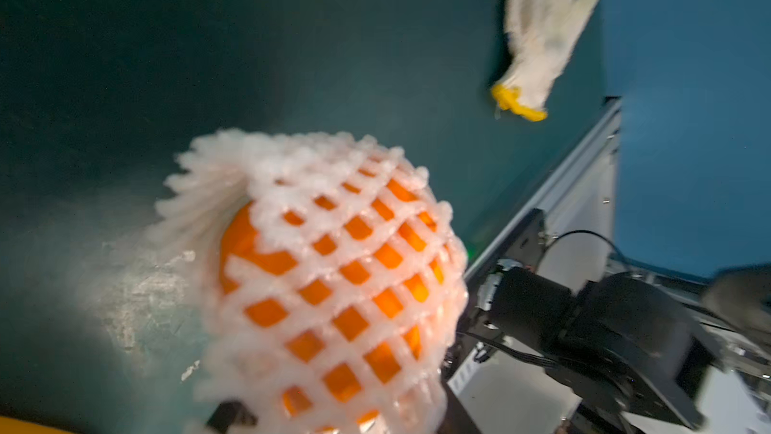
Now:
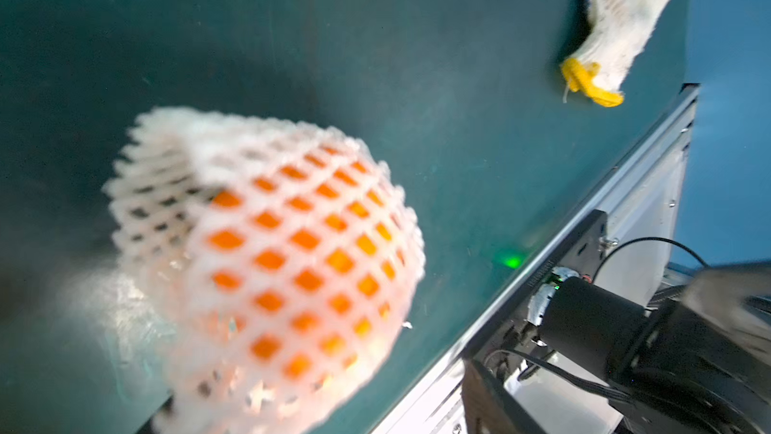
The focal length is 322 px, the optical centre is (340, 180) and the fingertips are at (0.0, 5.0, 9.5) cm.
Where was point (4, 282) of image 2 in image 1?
[34, 282]
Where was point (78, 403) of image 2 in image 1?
[91, 384]
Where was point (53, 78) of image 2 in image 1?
[76, 122]
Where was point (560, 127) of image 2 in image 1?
[496, 140]
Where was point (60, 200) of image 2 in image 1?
[79, 215]
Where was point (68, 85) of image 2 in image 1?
[87, 126]
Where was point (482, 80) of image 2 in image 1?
[425, 105]
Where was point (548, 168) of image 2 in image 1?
[487, 175]
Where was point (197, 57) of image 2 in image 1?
[187, 100]
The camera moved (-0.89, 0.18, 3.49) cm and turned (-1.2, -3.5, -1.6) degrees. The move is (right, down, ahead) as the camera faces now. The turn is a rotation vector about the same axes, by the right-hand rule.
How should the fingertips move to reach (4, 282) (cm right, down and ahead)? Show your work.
In image 1: (34, 282)
Lens distortion: small
With the camera's turn undone = (34, 282) rotated by (1.2, 3.5, 1.6) degrees = (69, 262)
Parallax in x = 69 − 4 = 65 px
Pixels from centre = 69 − 340 = -271 px
Depth = (focal length × move right − pixels from centre × move ahead) / parallax = (322 × (-0.89) − (-271) × 3.49) / 65 = (-286.58 − (-945.79)) / 65 = 659.21 / 65 = 10.1 cm
Right of the camera ≈ -10.6 cm
Down from the camera ≈ 3.0 cm
Offset = (right, down, depth) − fingertips = (-10.6, 3.0, 10.1) − (0.0, 5.0, 9.5) = (-10.6, -2.0, 0.6) cm
Between the fingers? no
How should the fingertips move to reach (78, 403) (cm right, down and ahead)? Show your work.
In image 1: (91, 384)
Lens distortion: small
With the camera's turn undone = (91, 384) rotated by (1.2, 3.5, 1.6) degrees = (119, 360)
Parallax in y = 360 − 403 = -43 px
Pixels from centre = 360 − 180 = 180 px
Depth = (focal length × move down − pixels from centre × move ahead) / parallax = (322 × 0.18 − 180 × 3.49) / (-43) = (57.96 − 628.2) / (-43) = -570.24 / (-43) = 13.3 cm
Right of the camera ≈ -10.8 cm
Down from the camera ≈ 8.6 cm
Offset = (right, down, depth) − fingertips = (-10.8, 8.6, 13.3) − (0.0, 5.0, 9.5) = (-10.8, 3.6, 3.8) cm
Between the fingers? no
